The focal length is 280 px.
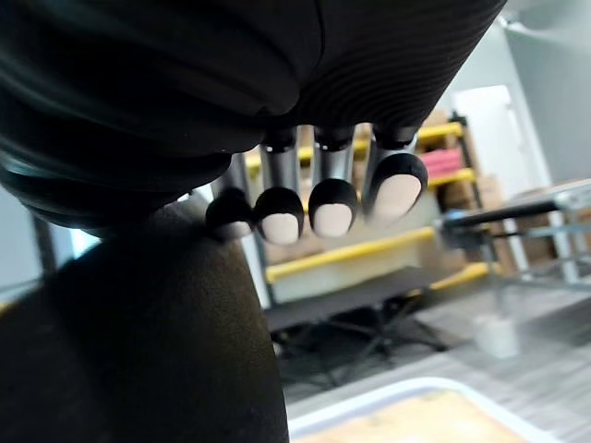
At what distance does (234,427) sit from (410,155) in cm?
10.4

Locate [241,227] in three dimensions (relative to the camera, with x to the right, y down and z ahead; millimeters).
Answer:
(-20, -2, 118)

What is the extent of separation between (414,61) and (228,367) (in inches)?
3.73

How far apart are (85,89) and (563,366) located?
1.474 m

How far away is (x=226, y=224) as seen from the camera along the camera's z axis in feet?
0.387

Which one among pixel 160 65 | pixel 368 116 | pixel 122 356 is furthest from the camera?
pixel 368 116

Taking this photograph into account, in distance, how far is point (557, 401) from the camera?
0.844 meters

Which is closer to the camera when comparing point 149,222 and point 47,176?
point 47,176

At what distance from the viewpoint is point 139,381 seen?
62mm

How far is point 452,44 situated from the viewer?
62 millimetres

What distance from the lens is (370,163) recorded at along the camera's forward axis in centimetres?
11.0

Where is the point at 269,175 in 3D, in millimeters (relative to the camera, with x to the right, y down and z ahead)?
(-9, -26, 127)

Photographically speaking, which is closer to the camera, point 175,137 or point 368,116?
point 175,137

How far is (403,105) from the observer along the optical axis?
3.26 inches

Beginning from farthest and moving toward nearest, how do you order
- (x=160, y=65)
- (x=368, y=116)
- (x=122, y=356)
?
(x=368, y=116) → (x=122, y=356) → (x=160, y=65)

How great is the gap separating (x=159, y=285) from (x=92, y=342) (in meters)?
0.020

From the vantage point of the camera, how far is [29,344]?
5.3cm

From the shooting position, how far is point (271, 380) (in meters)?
0.102

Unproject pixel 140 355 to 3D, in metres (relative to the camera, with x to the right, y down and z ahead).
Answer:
(-0.034, 0.029, 0.065)

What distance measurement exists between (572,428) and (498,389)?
0.795 feet

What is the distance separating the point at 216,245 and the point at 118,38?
7.8cm

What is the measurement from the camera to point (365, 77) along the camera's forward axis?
0.068 meters

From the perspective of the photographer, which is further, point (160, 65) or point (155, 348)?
point (155, 348)
